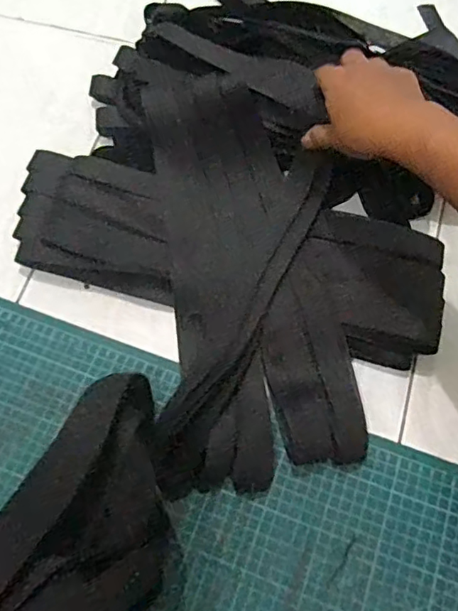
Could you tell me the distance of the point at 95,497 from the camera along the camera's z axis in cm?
40.3

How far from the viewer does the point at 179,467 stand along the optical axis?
1.680 feet

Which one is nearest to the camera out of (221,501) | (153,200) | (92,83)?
(221,501)

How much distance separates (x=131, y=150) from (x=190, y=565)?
400mm

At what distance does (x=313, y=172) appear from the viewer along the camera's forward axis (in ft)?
1.798

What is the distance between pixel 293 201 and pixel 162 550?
33.6cm

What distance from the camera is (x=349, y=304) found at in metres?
0.526

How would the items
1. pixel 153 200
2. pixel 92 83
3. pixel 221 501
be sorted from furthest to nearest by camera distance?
1. pixel 92 83
2. pixel 153 200
3. pixel 221 501

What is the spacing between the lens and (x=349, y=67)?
0.450m

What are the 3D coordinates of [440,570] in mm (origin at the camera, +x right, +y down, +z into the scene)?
(178, 219, 470)

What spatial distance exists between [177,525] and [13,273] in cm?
30.0

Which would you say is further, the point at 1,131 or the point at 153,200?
the point at 1,131

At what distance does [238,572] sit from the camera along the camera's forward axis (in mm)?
489

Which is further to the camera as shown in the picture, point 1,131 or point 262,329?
point 1,131

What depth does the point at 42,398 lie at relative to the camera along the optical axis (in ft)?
1.820

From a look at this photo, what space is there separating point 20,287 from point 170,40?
11.84 inches

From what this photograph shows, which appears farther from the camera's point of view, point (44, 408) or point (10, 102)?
point (10, 102)

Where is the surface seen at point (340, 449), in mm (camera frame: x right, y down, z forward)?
(102, 128, 504)

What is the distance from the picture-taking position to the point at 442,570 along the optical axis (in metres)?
0.469

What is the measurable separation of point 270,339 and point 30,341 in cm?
23.7

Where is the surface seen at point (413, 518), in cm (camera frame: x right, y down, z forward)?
(16.1, 18.2, 48.4)

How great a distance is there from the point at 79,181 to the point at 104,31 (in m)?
0.236

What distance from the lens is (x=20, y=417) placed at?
21.78 inches
